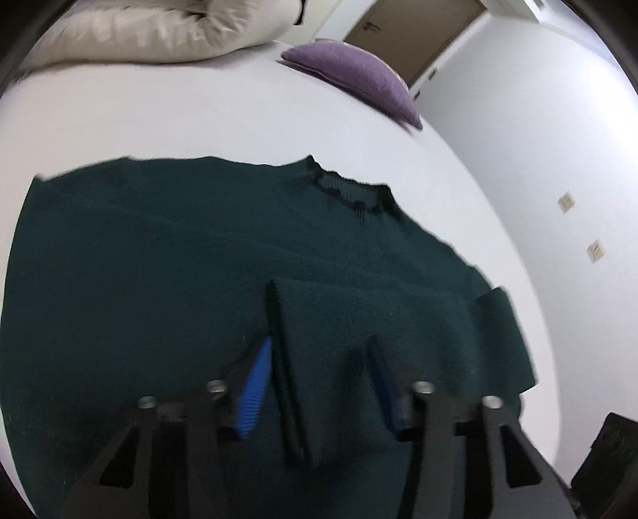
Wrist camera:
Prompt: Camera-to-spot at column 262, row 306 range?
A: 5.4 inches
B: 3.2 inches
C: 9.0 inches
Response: A

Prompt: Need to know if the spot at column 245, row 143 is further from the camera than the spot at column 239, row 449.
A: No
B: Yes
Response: B

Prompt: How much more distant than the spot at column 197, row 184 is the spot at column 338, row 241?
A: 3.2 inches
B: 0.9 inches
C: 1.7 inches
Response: C

